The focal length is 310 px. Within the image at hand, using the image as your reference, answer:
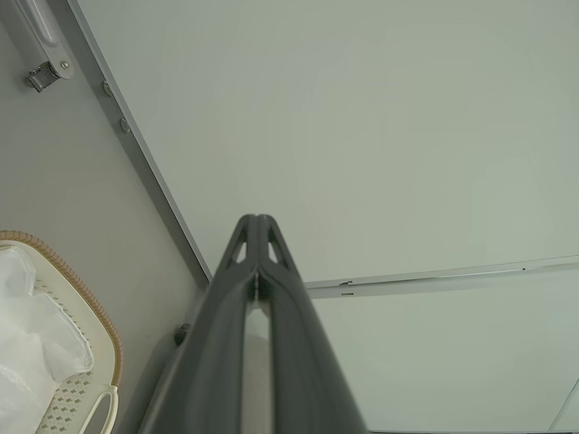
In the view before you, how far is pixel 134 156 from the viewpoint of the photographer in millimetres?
753

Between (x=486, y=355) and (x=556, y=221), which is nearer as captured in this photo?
(x=556, y=221)

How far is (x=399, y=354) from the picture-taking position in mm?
1086

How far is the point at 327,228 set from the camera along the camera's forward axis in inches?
31.85

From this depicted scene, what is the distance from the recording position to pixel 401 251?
0.841m

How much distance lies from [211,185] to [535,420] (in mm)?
1544

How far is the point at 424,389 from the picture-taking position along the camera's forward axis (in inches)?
47.08

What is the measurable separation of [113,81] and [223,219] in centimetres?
41.9

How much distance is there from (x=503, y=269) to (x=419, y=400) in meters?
0.702

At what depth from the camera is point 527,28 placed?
1.719 ft

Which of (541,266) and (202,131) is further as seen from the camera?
(541,266)

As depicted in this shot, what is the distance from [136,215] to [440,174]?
2.369 feet

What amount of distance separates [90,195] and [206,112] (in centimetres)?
30.9

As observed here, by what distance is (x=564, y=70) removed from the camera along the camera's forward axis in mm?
555

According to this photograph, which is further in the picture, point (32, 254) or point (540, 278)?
point (540, 278)

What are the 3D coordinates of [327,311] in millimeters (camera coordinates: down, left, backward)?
(294, -118, -987)

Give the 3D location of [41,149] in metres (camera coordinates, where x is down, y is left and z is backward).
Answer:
(-0.125, 0.454, -0.493)

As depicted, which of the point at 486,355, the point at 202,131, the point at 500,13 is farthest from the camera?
the point at 486,355

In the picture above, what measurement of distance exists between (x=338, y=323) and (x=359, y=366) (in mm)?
249

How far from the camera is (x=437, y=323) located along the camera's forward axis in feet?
3.237

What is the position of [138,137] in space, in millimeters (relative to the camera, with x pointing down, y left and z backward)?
(-192, 361, -683)

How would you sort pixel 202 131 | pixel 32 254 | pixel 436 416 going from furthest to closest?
1. pixel 436 416
2. pixel 202 131
3. pixel 32 254

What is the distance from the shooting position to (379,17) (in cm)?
53.3
